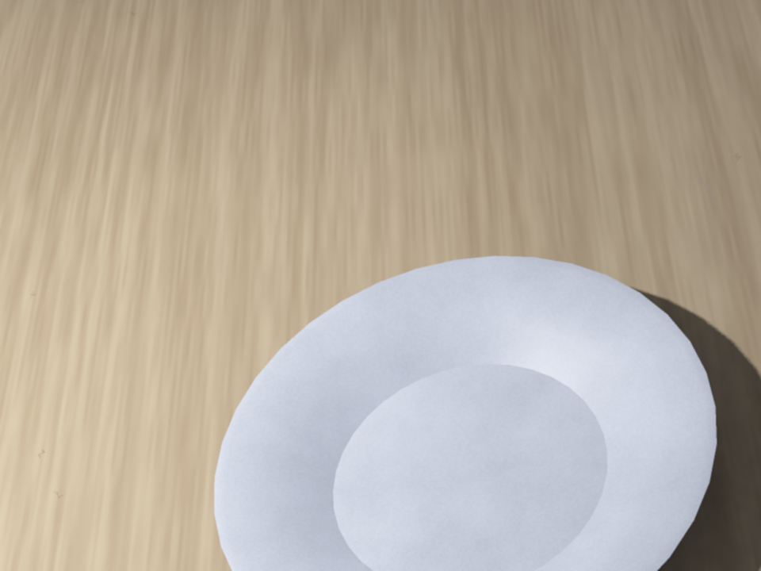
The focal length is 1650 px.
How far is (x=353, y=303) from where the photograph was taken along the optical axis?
0.52 meters

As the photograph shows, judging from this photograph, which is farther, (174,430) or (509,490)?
(174,430)

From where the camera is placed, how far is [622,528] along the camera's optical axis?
44.8cm

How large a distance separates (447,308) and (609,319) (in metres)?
0.05

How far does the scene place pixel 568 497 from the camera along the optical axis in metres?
0.47

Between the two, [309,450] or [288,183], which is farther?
[288,183]

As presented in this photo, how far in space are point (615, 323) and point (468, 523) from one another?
76 mm

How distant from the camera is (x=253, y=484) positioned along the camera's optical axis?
0.49m

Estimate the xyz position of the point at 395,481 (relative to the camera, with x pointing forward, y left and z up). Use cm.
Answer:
(48.8, -0.5, -5.8)

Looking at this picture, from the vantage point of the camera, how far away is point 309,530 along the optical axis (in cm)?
47.8

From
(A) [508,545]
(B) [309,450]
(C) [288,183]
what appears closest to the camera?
(A) [508,545]

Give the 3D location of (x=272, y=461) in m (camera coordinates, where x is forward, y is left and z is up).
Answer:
(0.494, 0.032, -0.053)

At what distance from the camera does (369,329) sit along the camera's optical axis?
0.52 meters

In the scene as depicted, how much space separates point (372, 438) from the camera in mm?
501

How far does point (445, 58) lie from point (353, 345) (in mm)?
153

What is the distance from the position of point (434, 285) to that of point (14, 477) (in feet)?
0.49

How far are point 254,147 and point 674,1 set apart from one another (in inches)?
6.50

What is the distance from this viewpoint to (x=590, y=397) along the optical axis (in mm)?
489

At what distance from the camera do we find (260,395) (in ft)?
1.66

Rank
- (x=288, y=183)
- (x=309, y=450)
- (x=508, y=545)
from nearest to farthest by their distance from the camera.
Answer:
(x=508, y=545) < (x=309, y=450) < (x=288, y=183)

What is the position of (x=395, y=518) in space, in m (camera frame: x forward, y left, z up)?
(0.479, -0.004, -0.067)

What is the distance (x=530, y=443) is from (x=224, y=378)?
0.364 feet
